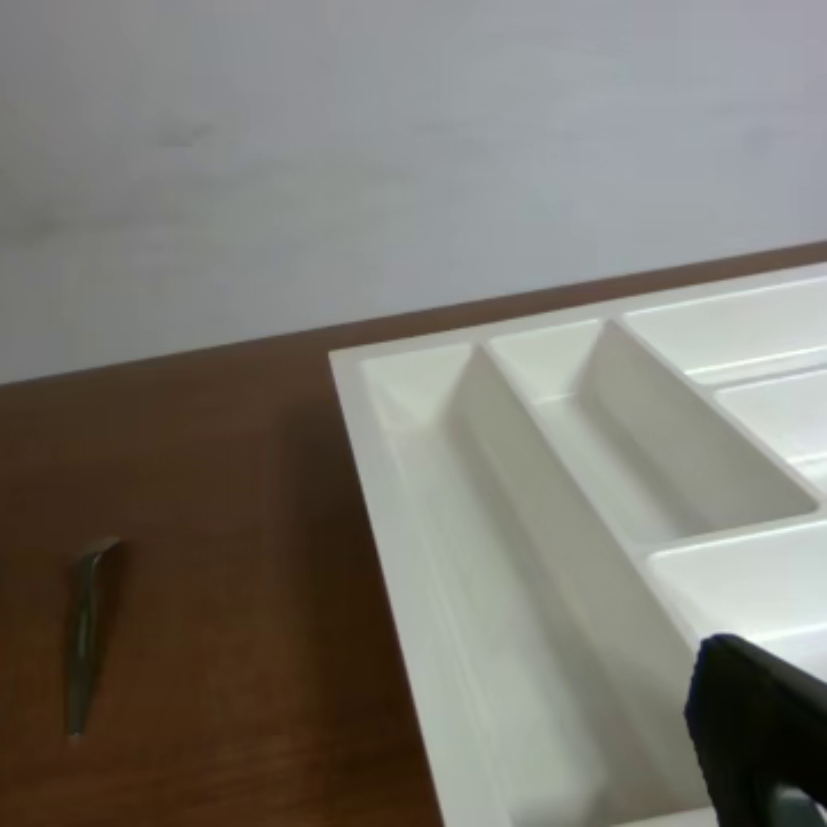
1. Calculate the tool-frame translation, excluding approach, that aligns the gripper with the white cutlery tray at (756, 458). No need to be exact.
Go 18 cm right and 8 cm down.
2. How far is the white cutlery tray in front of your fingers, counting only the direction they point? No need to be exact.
It's 21 cm.
